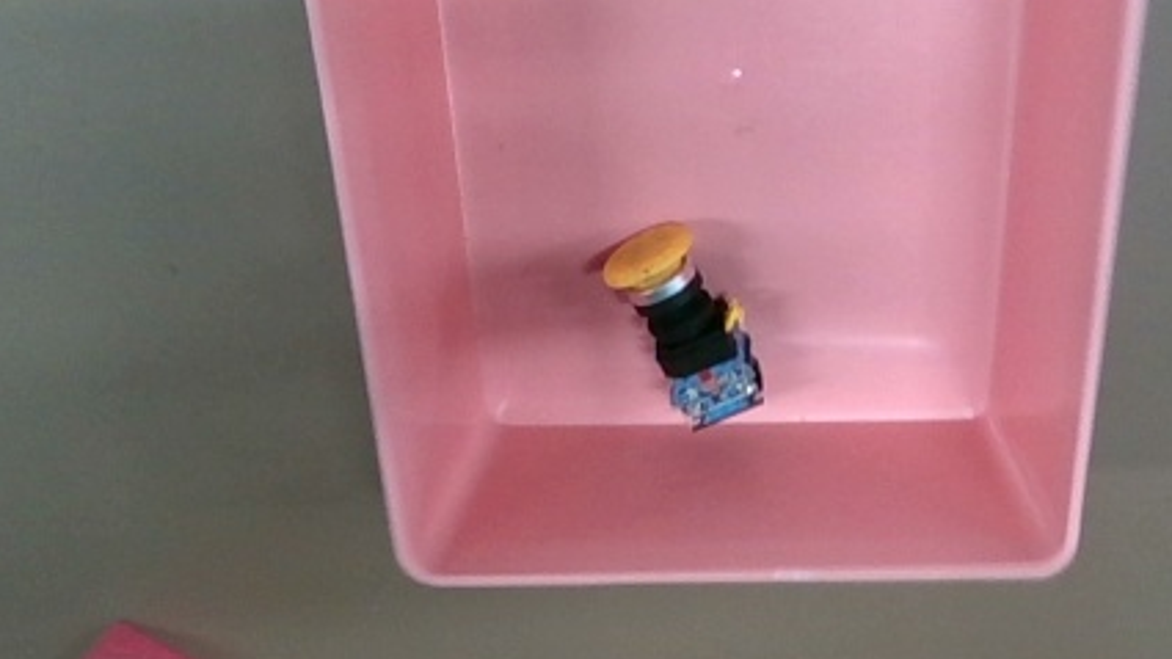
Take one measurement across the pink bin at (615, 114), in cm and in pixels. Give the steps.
True size ≈ 24.3 cm
Edge pixels: (326, 114), (1129, 114)
Size in pixels = 1129 - 326 = 803 px
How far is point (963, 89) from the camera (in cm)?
41.3
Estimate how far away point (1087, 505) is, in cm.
48.8
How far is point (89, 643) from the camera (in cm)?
51.9
